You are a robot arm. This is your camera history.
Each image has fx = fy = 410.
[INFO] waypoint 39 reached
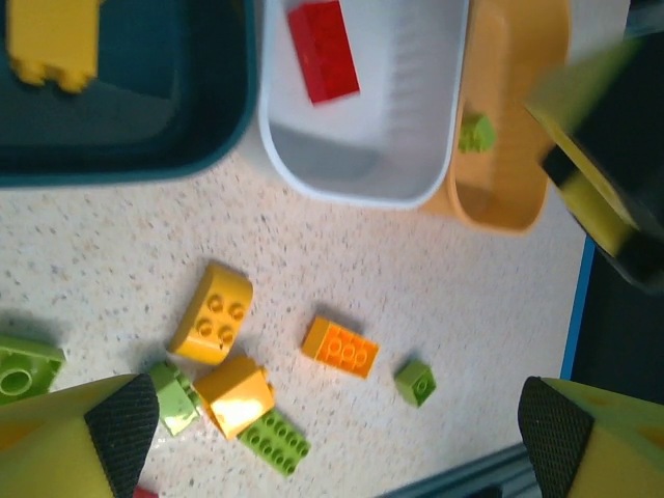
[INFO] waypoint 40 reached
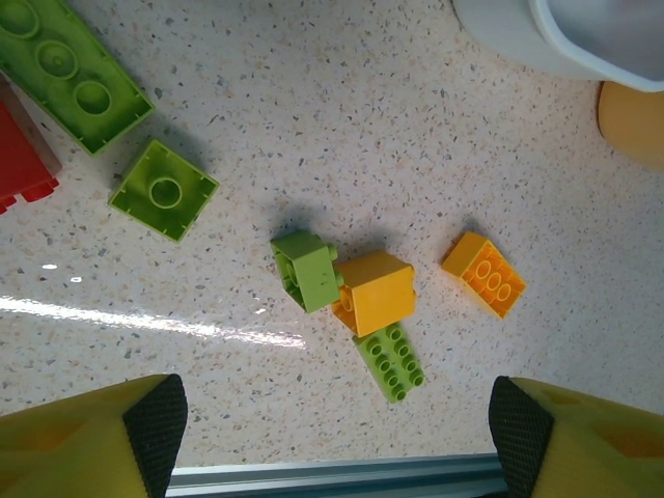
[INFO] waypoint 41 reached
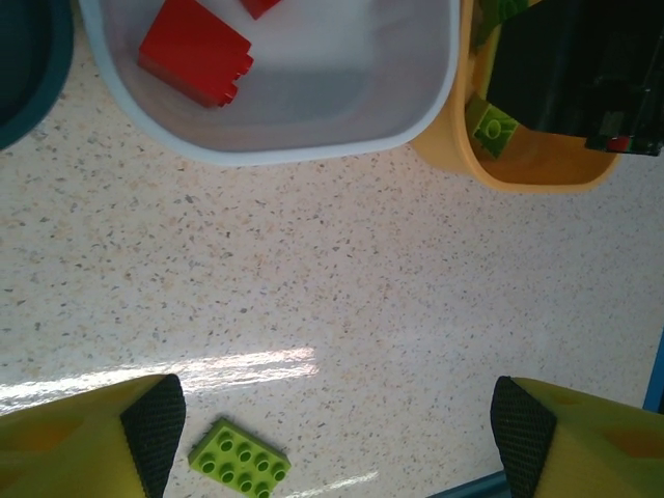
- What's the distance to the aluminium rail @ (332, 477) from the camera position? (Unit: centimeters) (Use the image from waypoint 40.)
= 29.7
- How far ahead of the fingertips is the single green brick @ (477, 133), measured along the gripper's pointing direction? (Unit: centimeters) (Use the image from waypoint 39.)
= 32.1
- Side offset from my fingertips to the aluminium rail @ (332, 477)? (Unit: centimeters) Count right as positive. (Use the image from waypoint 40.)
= -0.3
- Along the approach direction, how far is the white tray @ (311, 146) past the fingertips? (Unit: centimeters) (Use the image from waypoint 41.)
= 11.3
